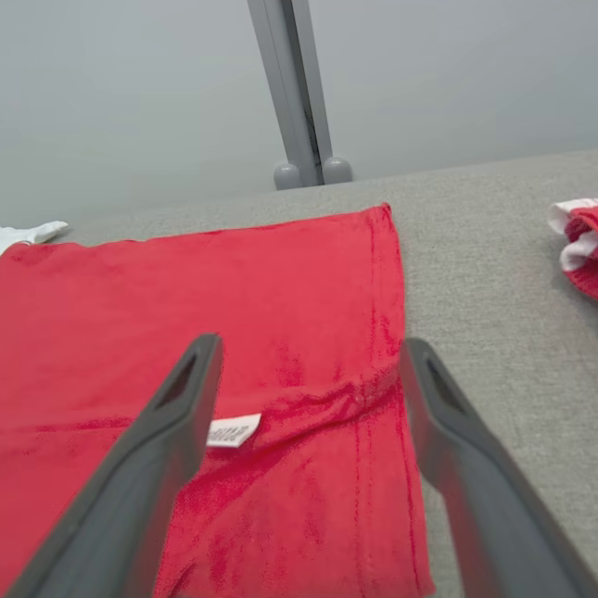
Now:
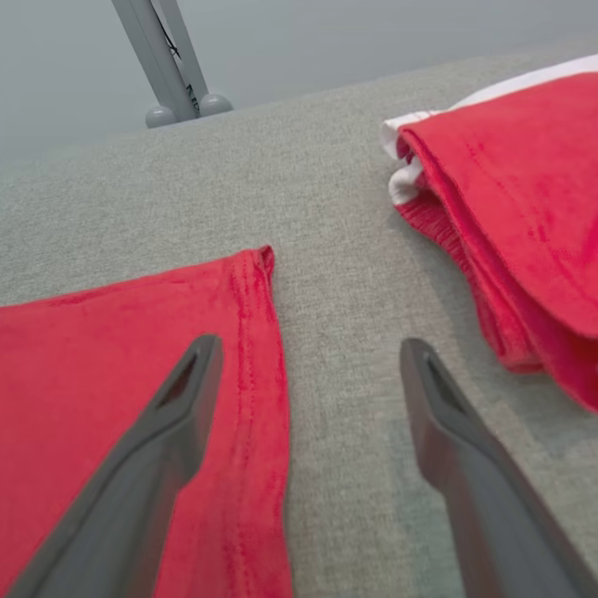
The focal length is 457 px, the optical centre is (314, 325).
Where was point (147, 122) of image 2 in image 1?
[276, 178]
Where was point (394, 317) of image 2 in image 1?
[568, 360]
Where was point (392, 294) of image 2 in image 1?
[563, 342]
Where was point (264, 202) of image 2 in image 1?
[437, 258]
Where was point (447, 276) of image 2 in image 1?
out of view
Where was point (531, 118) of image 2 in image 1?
out of view
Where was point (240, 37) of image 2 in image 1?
[368, 112]
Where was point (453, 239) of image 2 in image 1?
out of view
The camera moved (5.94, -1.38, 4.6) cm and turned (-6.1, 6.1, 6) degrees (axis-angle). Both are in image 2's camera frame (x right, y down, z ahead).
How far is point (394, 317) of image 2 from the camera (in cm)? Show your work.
Match in image 1: (568, 360)
Lens distortion: small
Corrected for the turn = (568, 360) rotated by (6.1, -6.1, -6) degrees = (507, 288)
Disparity in x = 507 − 394 = 113 px
Pixels from centre = 507 − 314 = 193 px
Depth = (focal length × move right − pixels from centre × move ahead) / disparity = (457 × 5.94 − 193 × 4.6) / 113 = (2714.58 − 887.8) / 113 = 1826.78 / 113 = 16.2 cm
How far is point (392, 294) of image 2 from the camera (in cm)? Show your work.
Match in image 1: (563, 342)
Lens distortion: small
Corrected for the turn = (563, 342) rotated by (6.1, -6.1, -6) degrees = (502, 271)
Disparity in x = 502 − 392 = 110 px
Pixels from centre = 502 − 314 = 188 px
Depth = (focal length × move right − pixels from centre × move ahead) / disparity = (457 × 5.94 − 188 × 4.6) / 110 = (2714.58 − 864.8) / 110 = 1849.78 / 110 = 16.8 cm
